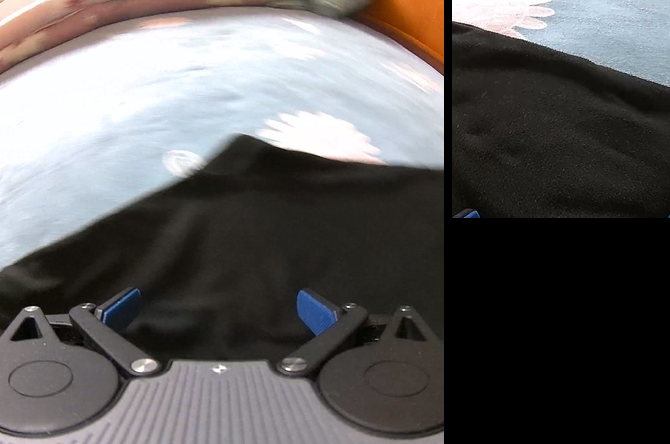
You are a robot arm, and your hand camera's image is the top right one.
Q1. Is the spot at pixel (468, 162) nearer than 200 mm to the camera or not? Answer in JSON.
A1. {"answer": true}

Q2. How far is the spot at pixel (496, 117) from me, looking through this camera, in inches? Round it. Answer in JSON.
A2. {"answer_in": 6}

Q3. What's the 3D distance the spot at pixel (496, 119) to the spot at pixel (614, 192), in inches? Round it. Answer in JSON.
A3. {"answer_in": 3}

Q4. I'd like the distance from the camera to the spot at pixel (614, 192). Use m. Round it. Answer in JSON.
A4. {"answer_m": 0.12}

